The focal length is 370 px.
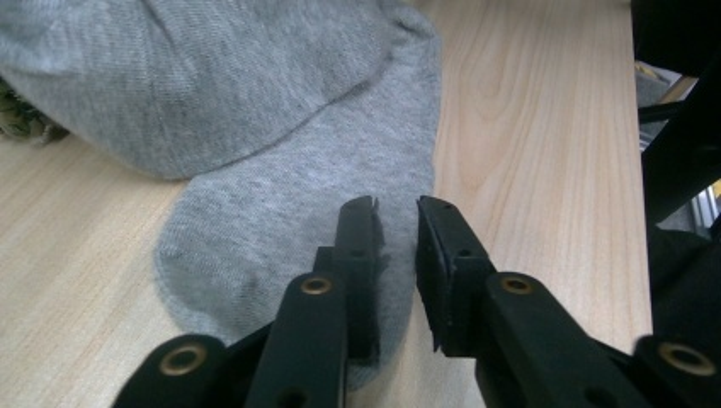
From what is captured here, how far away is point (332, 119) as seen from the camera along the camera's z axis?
13.3 centimetres

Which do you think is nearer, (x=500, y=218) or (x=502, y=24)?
(x=500, y=218)

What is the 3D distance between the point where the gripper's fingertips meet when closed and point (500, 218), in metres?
0.043

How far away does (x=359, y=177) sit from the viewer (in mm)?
111

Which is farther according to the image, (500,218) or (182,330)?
(500,218)

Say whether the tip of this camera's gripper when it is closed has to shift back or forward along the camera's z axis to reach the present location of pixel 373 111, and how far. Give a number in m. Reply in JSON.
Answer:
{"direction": "forward", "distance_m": 0.026}

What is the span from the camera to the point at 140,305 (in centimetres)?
9.5

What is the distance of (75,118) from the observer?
97mm

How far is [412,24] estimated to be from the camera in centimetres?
16.6

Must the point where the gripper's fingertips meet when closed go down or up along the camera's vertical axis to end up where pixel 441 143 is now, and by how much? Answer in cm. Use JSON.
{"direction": "up", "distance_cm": 2.9}

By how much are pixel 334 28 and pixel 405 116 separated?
4.1 cm

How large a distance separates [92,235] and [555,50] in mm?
211

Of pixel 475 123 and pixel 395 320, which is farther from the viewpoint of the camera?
pixel 475 123

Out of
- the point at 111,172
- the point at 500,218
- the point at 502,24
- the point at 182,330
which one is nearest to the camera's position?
the point at 182,330

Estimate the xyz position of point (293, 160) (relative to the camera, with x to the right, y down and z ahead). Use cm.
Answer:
(-1.9, -1.3, 10.9)

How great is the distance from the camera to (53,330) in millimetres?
88

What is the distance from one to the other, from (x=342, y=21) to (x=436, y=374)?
0.122m

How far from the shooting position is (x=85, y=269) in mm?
96

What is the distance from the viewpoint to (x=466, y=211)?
128 millimetres

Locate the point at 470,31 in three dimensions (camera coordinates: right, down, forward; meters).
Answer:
(0.054, -0.084, 0.178)

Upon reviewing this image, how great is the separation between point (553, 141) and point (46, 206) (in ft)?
0.584

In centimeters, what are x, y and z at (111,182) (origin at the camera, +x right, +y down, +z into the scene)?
(-7.3, -0.6, 10.8)

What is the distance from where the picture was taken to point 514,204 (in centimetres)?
13.4

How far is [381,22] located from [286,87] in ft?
0.193

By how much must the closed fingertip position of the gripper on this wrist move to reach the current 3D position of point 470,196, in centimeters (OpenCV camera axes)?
(2.9, -0.9, 1.9)

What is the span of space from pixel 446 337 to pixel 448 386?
0.116 ft

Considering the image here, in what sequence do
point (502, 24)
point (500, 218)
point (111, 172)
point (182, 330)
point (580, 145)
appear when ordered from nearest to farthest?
point (182, 330), point (111, 172), point (500, 218), point (580, 145), point (502, 24)
